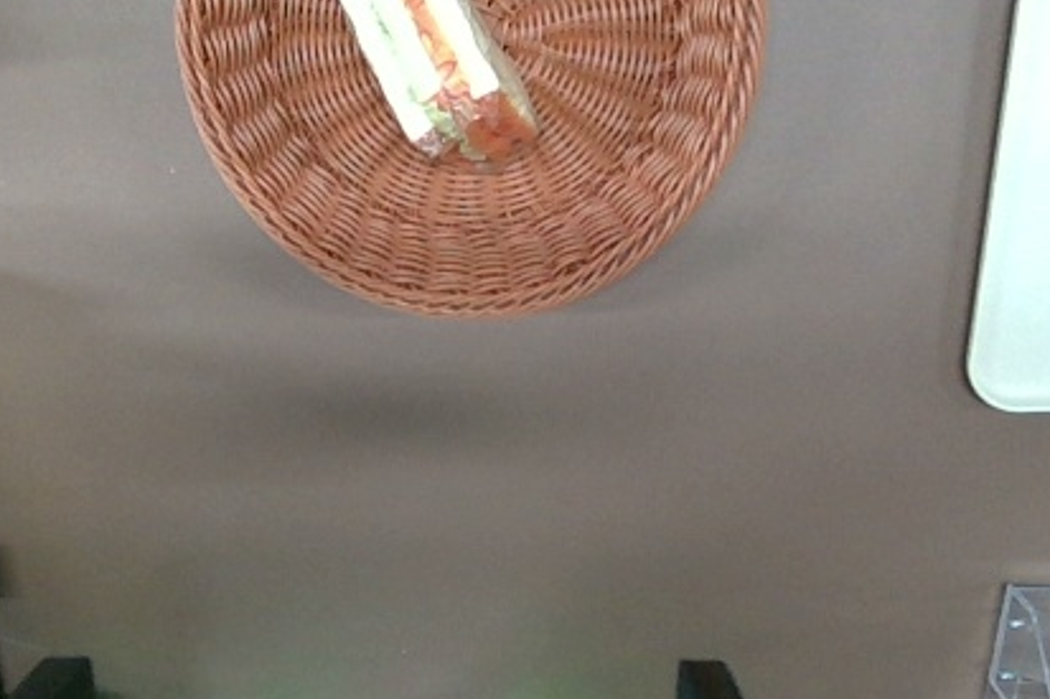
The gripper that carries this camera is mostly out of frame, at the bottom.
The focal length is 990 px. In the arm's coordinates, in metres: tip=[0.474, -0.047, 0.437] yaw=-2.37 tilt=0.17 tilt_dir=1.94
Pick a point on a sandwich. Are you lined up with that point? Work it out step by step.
Sandwich: pixel (456, 97)
Where the gripper would land: (489, 215)
Gap right in the picture ≈ -0.010 m
Gap up in the picture ≈ 0.073 m
Picture right, in the arm's axes = (cos(yaw), sin(yaw)) = (cos(-2.37), sin(-2.37)) = (-0.717, -0.697)
Picture up, in the arm's axes = (-sin(yaw), cos(yaw)) = (0.697, -0.717)
Move = gap right × picture right + gap up × picture up = -0.010 × (-0.717, -0.697) + 0.073 × (0.697, -0.717) = (0.058, -0.045) m
Goal = tip + move = (0.474, -0.047) + (0.058, -0.045) = (0.532, -0.092) m
Length of the move = √(0.058² + (-0.045)²) = 0.073 m
Lined up (within 0.02 m)? 0.073 ≥ 0.02, so no
